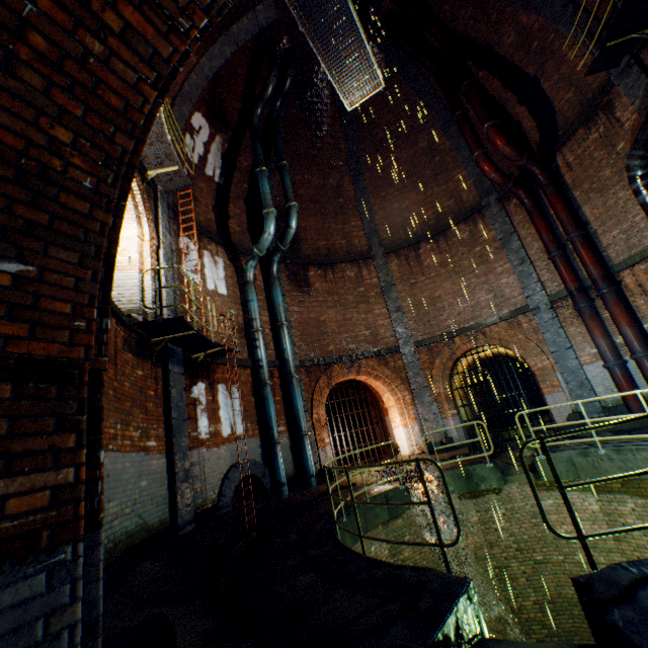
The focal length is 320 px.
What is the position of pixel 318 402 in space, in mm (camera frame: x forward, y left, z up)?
(13031, 224, -3156)

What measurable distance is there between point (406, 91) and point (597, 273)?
11.3 metres

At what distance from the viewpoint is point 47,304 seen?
1.93 metres

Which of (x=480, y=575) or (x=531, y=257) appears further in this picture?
(x=531, y=257)

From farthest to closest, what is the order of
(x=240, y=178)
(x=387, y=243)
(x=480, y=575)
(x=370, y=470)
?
(x=387, y=243) > (x=370, y=470) > (x=240, y=178) > (x=480, y=575)

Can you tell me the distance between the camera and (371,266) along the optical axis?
53.3ft

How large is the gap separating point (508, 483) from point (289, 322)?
9456 mm

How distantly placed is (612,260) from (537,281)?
2.29m

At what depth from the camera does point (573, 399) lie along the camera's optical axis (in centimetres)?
1145

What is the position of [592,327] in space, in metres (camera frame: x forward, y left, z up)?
(10.72, -8.89, -0.12)

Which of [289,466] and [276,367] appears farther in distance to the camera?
[276,367]

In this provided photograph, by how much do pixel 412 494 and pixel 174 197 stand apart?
12.4m

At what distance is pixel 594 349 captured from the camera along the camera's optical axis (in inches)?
440

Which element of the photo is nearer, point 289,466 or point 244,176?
point 289,466

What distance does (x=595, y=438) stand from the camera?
27.3 feet

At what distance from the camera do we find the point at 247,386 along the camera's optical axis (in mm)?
11352

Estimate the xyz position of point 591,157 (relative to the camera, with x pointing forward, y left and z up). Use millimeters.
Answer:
(10797, -8924, 5550)

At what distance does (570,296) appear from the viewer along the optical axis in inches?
448

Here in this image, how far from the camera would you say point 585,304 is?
10.9 m

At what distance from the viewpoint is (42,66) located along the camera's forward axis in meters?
1.67

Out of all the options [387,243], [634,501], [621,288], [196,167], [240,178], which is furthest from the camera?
[387,243]

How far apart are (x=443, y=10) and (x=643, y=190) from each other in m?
10.0

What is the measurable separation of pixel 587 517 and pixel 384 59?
1835 cm
